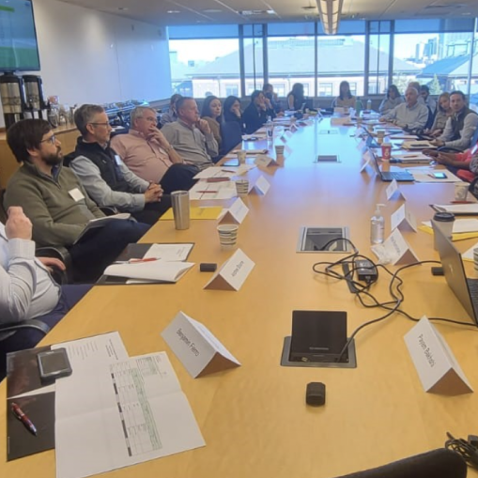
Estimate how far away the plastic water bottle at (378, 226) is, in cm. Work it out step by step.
Endpoints: (378, 203), (377, 244)
True span ≈ 17.5 cm
Span in the image = √((378 − 377)² + (244 − 203)²) = 41 px
Focal length ≈ 540 px
Distance from the camera = focal length × true span / span in the image = 540 × 17.5 / 41 = 230.5 cm
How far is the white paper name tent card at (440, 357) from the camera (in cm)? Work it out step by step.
Endpoints: (420, 318), (463, 394)
True span ≈ 20.2 cm
Span in the image = √((463 − 420)² + (394 − 318)²) = 87 px
Distance from the camera = focal length × true span / span in the image = 540 × 20.2 / 87 = 125.4 cm
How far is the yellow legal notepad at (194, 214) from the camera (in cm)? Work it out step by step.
Endpoints: (164, 213), (222, 213)
True span ≈ 30.6 cm
Span in the image = 222 − 164 = 58 px
Distance from the camera = focal length × true span / span in the image = 540 × 30.6 / 58 = 284.9 cm
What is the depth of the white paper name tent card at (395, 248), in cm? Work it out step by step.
Endpoints: (393, 230), (414, 264)
True span ≈ 15.1 cm
Span in the image = √((414 − 393)² + (264 − 230)²) = 40 px
Distance from the camera = focal length × true span / span in the image = 540 × 15.1 / 40 = 203.8 cm
